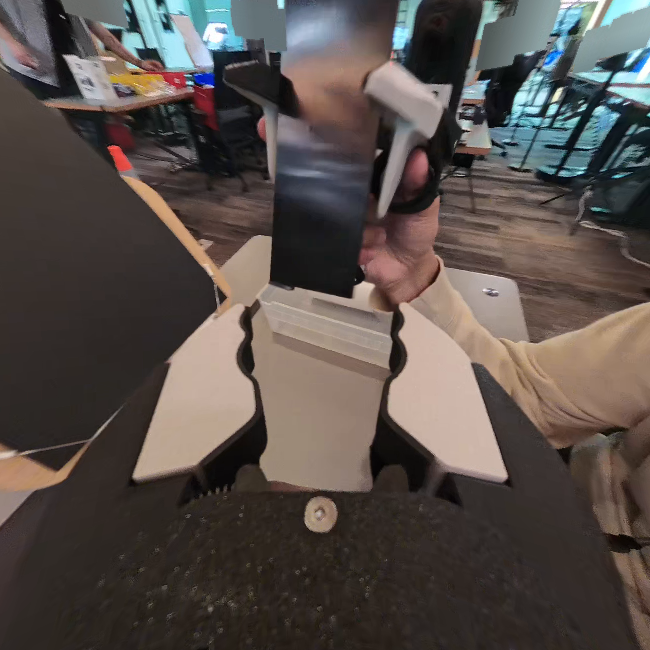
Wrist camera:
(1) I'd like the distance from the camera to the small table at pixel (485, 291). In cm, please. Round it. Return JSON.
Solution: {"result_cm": 67}
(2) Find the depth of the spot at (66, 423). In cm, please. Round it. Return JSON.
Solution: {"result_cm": 28}
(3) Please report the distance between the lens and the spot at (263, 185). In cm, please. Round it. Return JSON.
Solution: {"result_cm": 296}
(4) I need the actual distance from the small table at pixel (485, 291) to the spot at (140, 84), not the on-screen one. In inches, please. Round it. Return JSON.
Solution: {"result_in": 126}
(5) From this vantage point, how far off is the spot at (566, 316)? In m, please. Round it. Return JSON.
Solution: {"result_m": 1.56}
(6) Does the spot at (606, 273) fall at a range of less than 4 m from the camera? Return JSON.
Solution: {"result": true}
